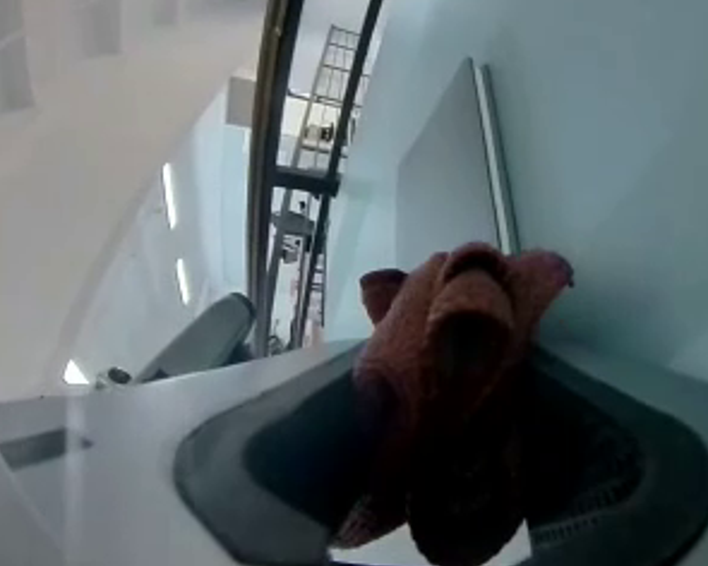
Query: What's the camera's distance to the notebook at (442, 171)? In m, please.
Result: 0.211m
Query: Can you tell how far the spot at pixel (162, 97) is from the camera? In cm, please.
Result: 366.1cm
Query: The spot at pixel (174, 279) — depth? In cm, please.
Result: 638.9cm
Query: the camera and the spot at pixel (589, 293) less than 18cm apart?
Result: yes
